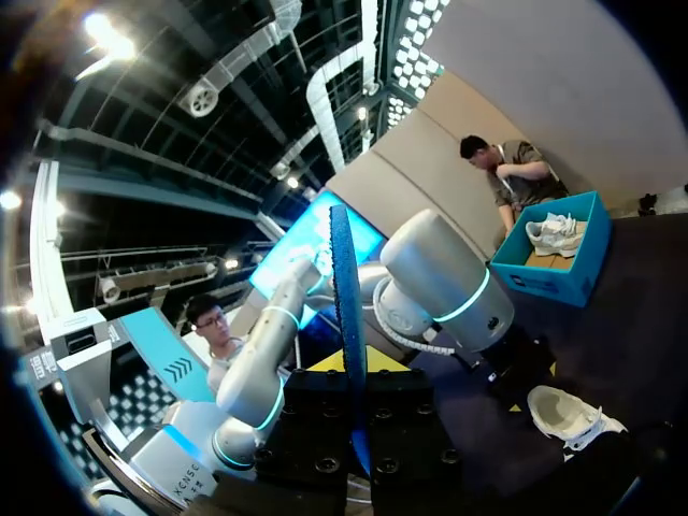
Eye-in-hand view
> The surface at <468, 84> and the surface at <412, 129>: how much farther off is the second one?
Approximately 1.03 m.
> Give me the range from the camera to the surface at <390, 108>.
Approximately 5.52 m.
> Taking the surface at <195, 367> as the reference, how far behind it is the surface at <363, 138> in depth?
Approximately 4.75 m.
> From where this photo was taken, how far away is the surface at <452, 180>?
Approximately 2.12 m.
> Between the surface at <363, 138> and the surface at <452, 180>, how far is it?
Approximately 5.58 m.
> Checking: how far is the surface at <204, 277> from my camera right now?
Approximately 5.76 m.
